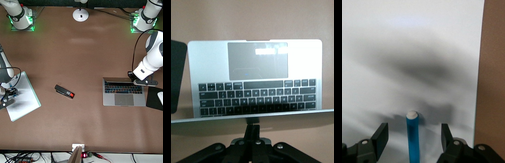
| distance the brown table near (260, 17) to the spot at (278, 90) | 17.2 cm |
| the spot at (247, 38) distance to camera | 30.0 cm |
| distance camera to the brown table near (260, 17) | 29.8 cm |
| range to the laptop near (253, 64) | 29.9 cm |
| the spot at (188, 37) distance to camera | 29.7 cm |
